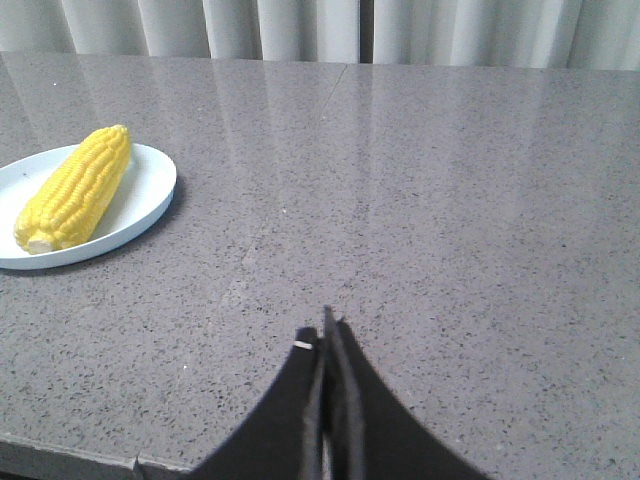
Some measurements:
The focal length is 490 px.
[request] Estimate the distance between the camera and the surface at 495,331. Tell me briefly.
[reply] Its depth is about 31 cm.
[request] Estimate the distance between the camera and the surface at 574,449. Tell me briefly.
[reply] Its depth is about 25 cm.
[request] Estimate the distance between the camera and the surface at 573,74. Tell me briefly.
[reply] Its depth is about 66 cm.
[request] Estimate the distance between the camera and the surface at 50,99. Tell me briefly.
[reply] Its depth is about 67 cm.
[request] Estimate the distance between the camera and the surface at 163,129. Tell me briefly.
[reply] Its depth is about 58 cm.
